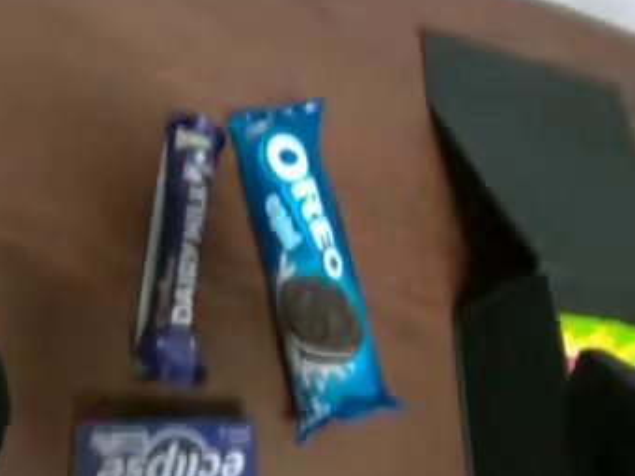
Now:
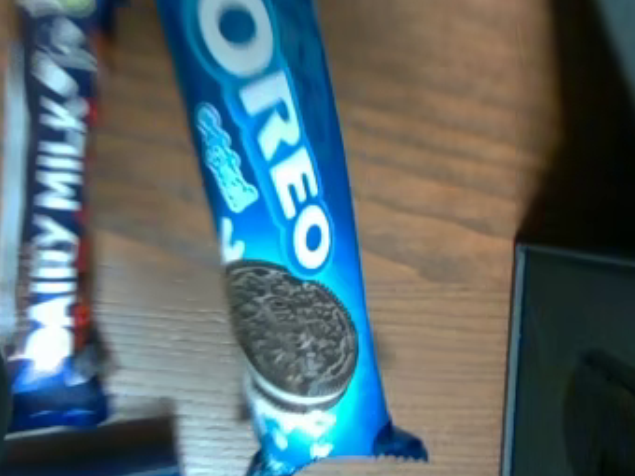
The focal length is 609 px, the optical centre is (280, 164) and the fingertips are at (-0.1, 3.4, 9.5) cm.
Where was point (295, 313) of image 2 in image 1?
[327, 301]
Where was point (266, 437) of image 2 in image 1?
[309, 389]
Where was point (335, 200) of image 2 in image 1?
[343, 248]
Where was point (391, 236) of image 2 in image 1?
[376, 303]
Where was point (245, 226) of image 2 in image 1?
[296, 255]
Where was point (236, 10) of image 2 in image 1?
[287, 150]
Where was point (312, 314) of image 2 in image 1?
[336, 303]
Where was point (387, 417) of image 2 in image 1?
[383, 382]
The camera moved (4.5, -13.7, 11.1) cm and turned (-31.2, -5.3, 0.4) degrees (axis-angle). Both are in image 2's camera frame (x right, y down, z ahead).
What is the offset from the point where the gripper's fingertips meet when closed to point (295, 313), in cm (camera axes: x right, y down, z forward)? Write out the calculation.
In image 1: (327, 301)
Lens distortion: small
Corrected for the turn = (327, 301) rotated by (31.2, 5.3, -0.4) degrees = (388, -41)
Parallax in y = -41 - 313 = -354 px
Pixels from centre = -41 - 164 = -205 px
Depth = (focal length * move down - pixels from centre * move ahead) / parallax = (609 * (-13.7) - (-205) * 11.1) / (-354) = (-8343.3 - (-2275.5)) / (-354) = -6067.8 / (-354) = 17.1 cm
Right of the camera = (x - centre x) * depth / focal length = (295 - 280) * 17.1 / 609 = 0.4 cm
Down from the camera = (y - centre y) * depth / focal length = (313 - 164) * 17.1 / 609 = 4.2 cm
Offset = (right, down, depth) - fingertips = (0.4, 4.2, 17.1) - (-0.1, 3.4, 9.5) = (0.5, 0.8, 7.6) cm
Between the fingers? no
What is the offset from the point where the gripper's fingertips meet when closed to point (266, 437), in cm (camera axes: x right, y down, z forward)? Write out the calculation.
In image 1: (309, 389)
Lens distortion: small
Corrected for the turn = (309, 389) rotated by (31.2, 5.3, -0.4) degrees = (365, 46)
Parallax in y = 46 - 437 = -391 px
Pixels from centre = 46 - 164 = -118 px
Depth = (focal length * move down - pixels from centre * move ahead) / parallax = (609 * (-13.7) - (-118) * 11.1) / (-391) = (-8343.3 - (-1309.8)) / (-391) = -7033.5 / (-391) = 18.0 cm
Right of the camera = (x - centre x) * depth / focal length = (266 - 280) * 18.0 / 609 = -0.4 cm
Down from the camera = (y - centre y) * depth / focal length = (437 - 164) * 18.0 / 609 = 8.1 cm
Offset = (right, down, depth) - fingertips = (-0.4, 8.1, 18.0) - (-0.1, 3.4, 9.5) = (-0.3, 4.7, 8.5) cm
Between the fingers? no
